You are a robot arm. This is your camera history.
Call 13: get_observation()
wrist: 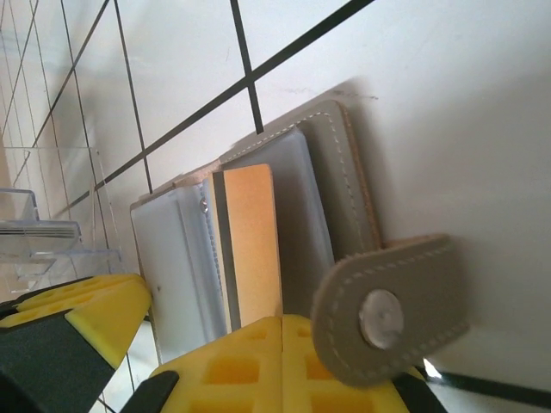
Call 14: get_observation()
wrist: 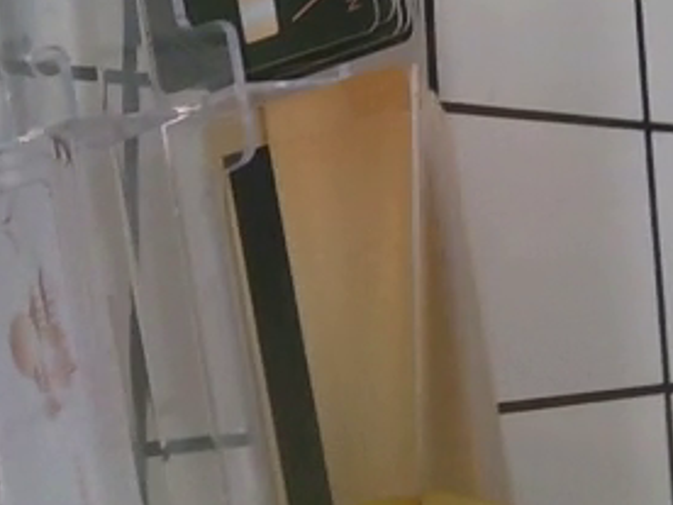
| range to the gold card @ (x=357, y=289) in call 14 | 7 inches |
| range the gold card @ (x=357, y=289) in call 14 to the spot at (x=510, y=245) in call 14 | 6 inches |
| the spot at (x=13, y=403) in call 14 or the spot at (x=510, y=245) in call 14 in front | the spot at (x=13, y=403) in call 14 |
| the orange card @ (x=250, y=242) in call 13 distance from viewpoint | 4 inches |
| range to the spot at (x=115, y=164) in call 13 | 9 inches |
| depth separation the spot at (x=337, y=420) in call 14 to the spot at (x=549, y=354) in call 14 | 6 inches |
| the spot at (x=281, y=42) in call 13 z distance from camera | 4 inches |
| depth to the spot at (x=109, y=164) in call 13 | 9 inches |
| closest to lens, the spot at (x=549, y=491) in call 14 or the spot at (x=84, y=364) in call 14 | the spot at (x=84, y=364) in call 14 |
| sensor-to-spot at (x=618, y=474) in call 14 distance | 13 inches |
